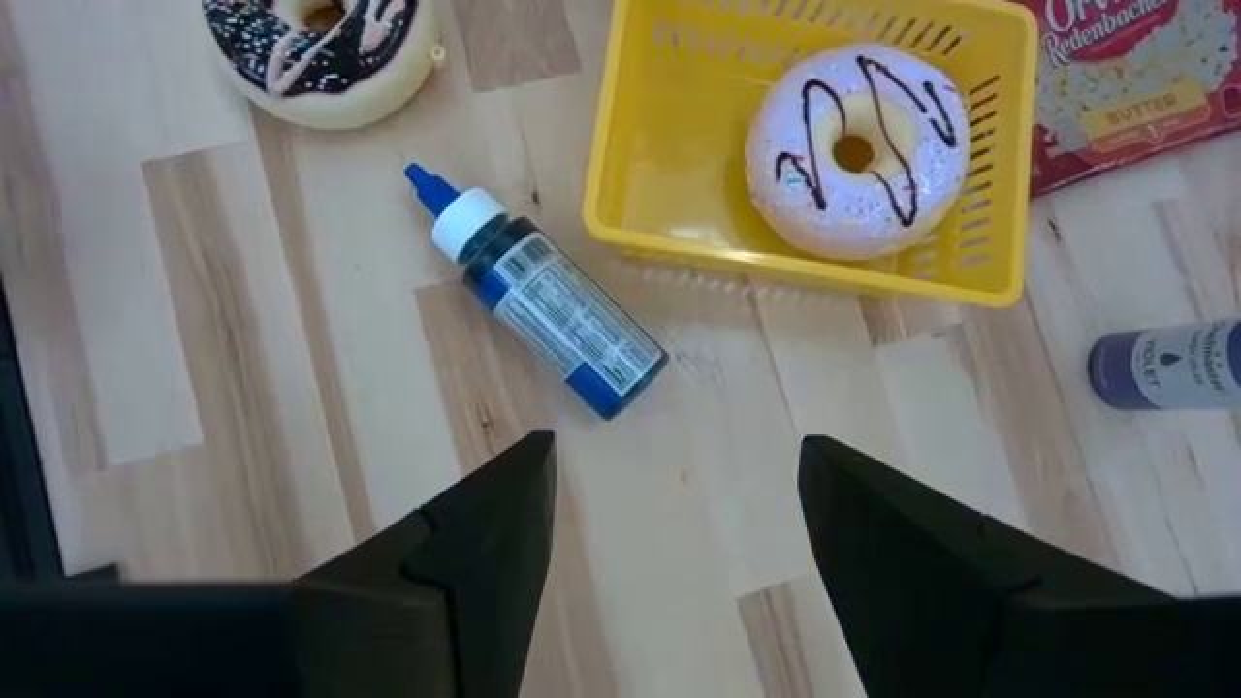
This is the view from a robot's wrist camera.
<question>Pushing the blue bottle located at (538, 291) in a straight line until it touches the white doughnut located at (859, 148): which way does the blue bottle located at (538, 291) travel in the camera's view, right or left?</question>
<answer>Right</answer>
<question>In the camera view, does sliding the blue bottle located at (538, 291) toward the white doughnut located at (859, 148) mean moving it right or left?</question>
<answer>Right</answer>
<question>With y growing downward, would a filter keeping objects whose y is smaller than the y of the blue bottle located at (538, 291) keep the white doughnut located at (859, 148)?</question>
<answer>Yes</answer>
